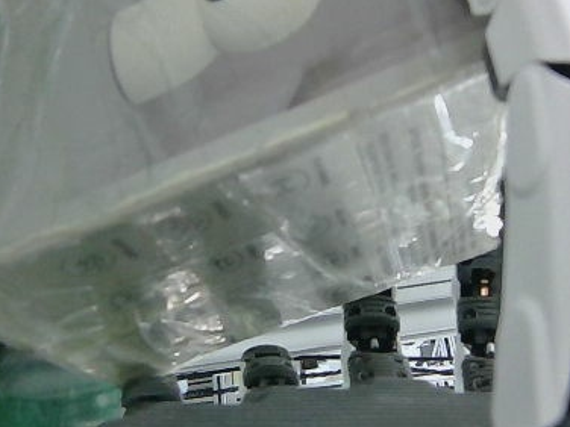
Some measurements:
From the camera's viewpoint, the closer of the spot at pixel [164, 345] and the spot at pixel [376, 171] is the spot at pixel [376, 171].
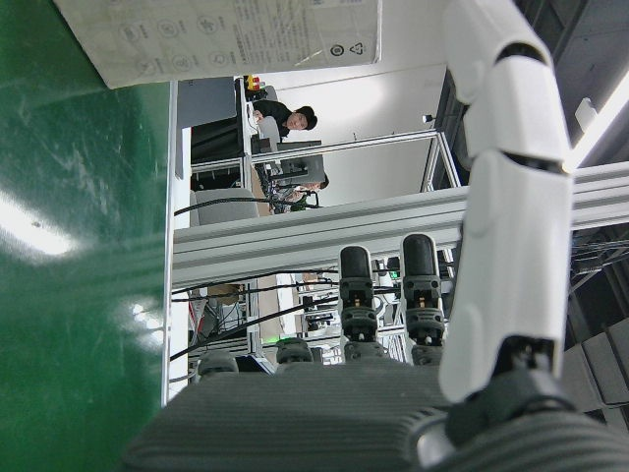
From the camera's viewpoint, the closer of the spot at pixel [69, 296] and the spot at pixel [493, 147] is the spot at pixel [493, 147].
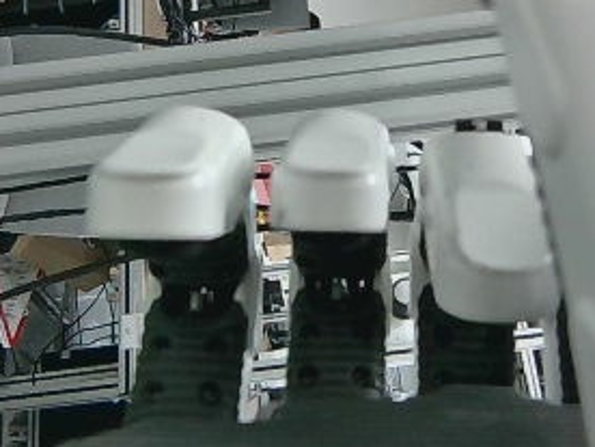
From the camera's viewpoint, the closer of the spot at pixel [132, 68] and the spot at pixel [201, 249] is the spot at pixel [201, 249].
